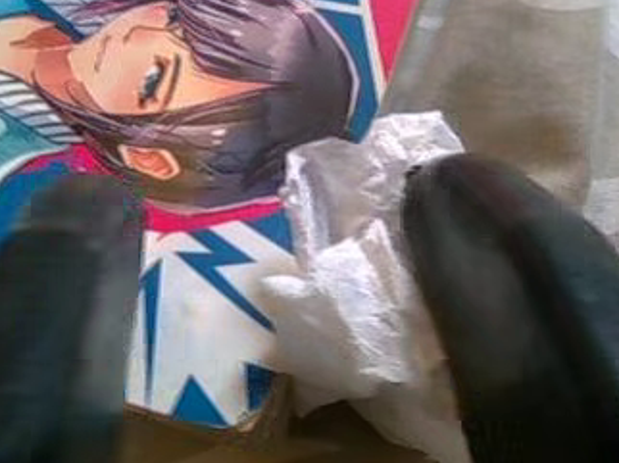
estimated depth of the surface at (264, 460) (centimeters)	12.5
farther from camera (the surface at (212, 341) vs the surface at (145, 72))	surface at (145, 72)
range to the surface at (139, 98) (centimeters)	13.0
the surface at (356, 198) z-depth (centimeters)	12.3
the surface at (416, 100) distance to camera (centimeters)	13.1
